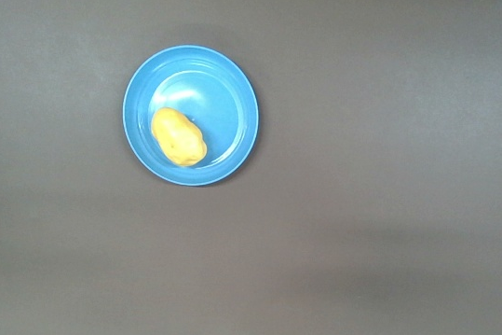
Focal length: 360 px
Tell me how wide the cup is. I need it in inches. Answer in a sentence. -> I can't find the cup in this picture.
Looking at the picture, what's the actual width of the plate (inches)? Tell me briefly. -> Approximately 7.9 inches.
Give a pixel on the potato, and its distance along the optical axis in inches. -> (x=179, y=136), 19.9 inches
